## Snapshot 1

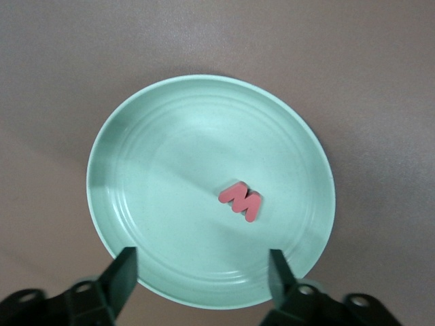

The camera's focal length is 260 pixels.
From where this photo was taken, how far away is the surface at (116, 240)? 0.238 meters
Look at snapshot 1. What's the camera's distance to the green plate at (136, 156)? 0.227 meters
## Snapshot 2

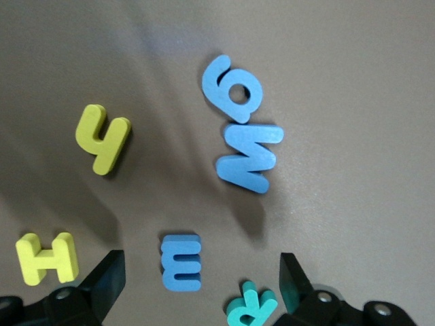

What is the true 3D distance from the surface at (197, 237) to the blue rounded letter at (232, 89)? 0.089 meters
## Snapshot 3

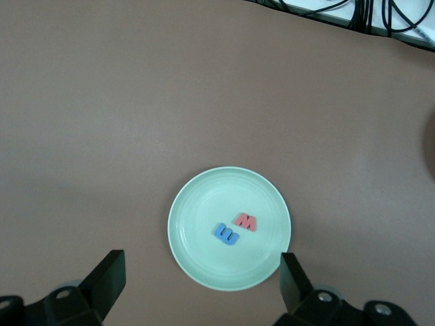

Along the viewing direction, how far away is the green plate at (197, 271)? 0.432 meters
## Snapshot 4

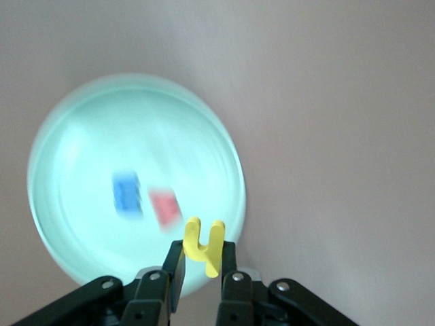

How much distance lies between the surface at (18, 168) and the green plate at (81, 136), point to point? 0.085 meters
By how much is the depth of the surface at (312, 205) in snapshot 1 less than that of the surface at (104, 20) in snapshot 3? 0.273 meters
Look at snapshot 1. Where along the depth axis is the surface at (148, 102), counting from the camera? 0.202 meters
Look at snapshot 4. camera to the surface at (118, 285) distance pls 0.111 meters
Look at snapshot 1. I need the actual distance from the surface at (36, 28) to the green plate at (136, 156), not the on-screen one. 0.135 meters
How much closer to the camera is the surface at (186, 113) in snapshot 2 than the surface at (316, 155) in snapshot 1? 0.046 meters
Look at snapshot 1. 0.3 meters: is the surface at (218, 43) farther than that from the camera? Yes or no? No
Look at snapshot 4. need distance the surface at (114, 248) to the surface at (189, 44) 0.214 meters
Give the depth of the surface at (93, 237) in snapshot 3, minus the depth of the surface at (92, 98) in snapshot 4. 0.222 meters
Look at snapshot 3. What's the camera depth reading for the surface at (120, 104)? 0.468 meters
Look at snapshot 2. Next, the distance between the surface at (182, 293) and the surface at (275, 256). 0.066 meters
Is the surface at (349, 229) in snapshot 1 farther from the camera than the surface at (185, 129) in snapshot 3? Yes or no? No
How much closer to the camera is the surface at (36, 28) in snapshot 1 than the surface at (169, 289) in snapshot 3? 0.229 meters
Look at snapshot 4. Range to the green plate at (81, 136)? 0.253 meters
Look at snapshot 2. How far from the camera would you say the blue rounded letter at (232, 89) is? 0.140 meters
